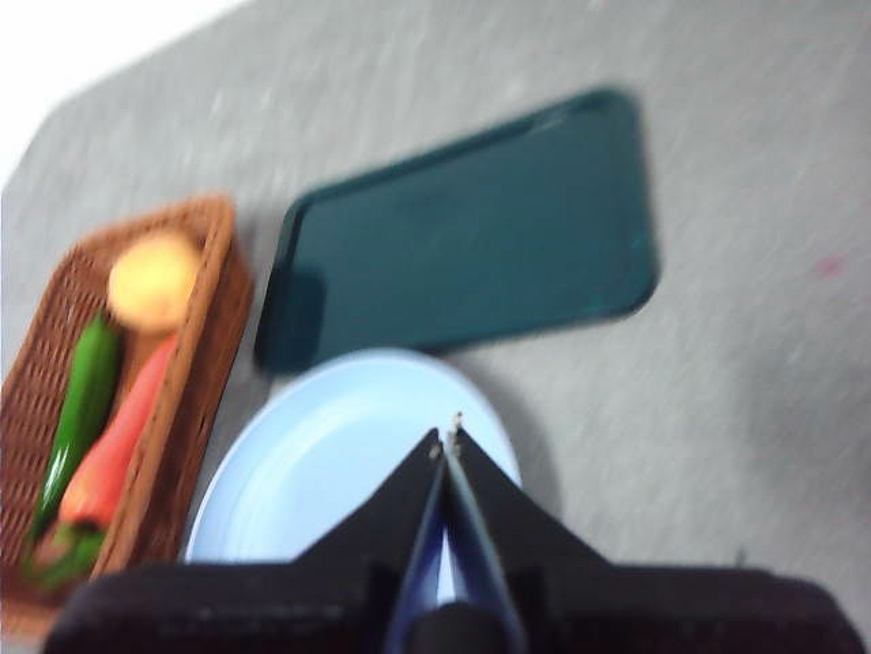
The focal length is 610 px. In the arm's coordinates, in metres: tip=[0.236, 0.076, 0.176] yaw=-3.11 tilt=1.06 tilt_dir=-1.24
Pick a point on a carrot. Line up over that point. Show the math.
Carrot: pixel (121, 436)
Where the gripper would land: (637, 618)
Error right in the picture ≈ -0.290 m
Error up in the picture ≈ 0.115 m
Picture right, in the arm's axes = (cos(yaw), sin(yaw)) = (cos(-3.11), sin(-3.11)) = (-1.000, -0.032)
Picture up, in the arm's axes = (-sin(yaw), cos(yaw)) = (0.032, -1.000)
Move = error right × picture right + error up × picture up = -0.290 × (-1.000, -0.032) + 0.115 × (0.032, -1.000) = (0.294, -0.106) m
New position = tip + move = (0.236, 0.076) + (0.294, -0.106) = (0.530, -0.030) m
Length of the move = √(0.294² + (-0.106)²) = 0.313 m
Lined up before moving (within 0.02 m)? 0.313 ≥ 0.02, so no
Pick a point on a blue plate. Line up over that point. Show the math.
Blue plate: pixel (340, 470)
Where the gripper would land: (637, 618)
Error right in the picture ≈ -0.152 m
Error up in the picture ≈ 0.087 m
Picture right, in the arm's axes = (cos(yaw), sin(yaw)) = (cos(-3.11), sin(-3.11)) = (-1.000, -0.032)
Picture up, in the arm's axes = (-sin(yaw), cos(yaw)) = (0.032, -1.000)
Move = error right × picture right + error up × picture up = -0.152 × (-1.000, -0.032) + 0.087 × (0.032, -1.000) = (0.155, -0.082) m
New position = tip + move = (0.236, 0.076) + (0.155, -0.082) = (0.391, -0.006) m
Length of the move = √(0.155² + (-0.082)²) = 0.175 m
Lined up before moving (within 0.02 m)? 0.175 ≥ 0.02, so no
